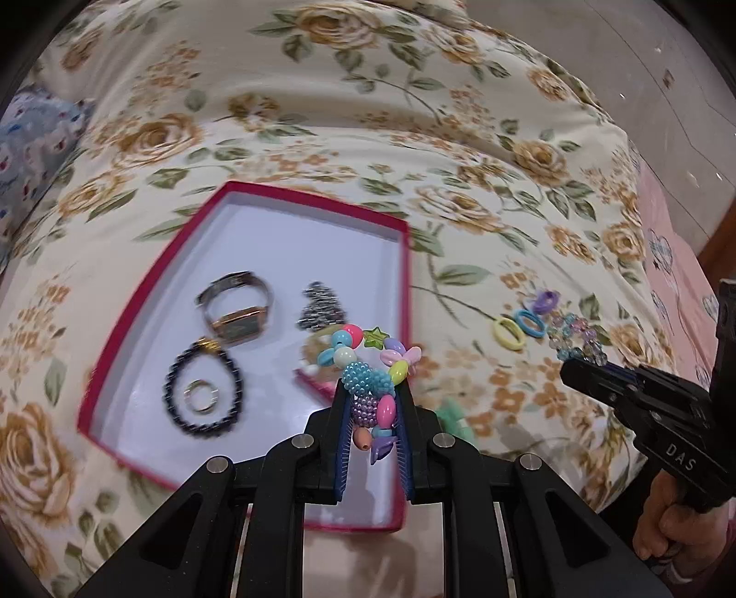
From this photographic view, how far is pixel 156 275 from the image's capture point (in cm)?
18.3

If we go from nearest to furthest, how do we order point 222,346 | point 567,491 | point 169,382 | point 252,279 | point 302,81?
point 567,491, point 169,382, point 222,346, point 252,279, point 302,81

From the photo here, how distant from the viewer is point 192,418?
15.2 centimetres

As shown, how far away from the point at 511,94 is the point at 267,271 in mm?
698

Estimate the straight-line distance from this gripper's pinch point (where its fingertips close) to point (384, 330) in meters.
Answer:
0.111

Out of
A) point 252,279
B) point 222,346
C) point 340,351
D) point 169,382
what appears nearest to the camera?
point 340,351

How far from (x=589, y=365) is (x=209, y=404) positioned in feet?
0.783

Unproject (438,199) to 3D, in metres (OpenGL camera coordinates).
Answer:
(0.099, 0.173, -0.395)

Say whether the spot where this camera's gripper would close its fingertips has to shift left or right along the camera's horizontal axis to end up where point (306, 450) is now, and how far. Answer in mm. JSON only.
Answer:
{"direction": "left", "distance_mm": 19}

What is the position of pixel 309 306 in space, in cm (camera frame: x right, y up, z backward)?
(-5.1, 0.7, -23.0)

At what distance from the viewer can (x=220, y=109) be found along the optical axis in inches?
14.17

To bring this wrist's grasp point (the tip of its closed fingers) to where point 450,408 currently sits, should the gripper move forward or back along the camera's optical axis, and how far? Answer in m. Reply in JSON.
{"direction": "forward", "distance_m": 0.054}

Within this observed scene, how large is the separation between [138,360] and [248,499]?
0.559ft

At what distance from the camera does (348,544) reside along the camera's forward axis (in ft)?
0.412

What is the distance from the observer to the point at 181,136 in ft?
1.137

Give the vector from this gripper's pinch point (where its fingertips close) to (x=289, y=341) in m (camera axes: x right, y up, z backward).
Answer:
(-0.062, 0.015, -0.078)

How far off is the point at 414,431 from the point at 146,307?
21.9 cm

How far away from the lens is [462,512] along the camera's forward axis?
0.052 m

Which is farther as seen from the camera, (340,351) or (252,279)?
(252,279)

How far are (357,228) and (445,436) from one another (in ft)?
0.882

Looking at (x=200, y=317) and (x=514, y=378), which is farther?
(x=514, y=378)

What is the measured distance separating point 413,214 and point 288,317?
23.2 centimetres

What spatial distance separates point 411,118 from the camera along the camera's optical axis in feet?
1.588

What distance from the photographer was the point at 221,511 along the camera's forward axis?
5.1 centimetres

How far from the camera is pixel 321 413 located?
0.098 meters

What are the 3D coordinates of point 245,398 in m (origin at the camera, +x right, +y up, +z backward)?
(-0.085, -0.057, -0.173)

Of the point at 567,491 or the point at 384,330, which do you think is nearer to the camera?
the point at 567,491
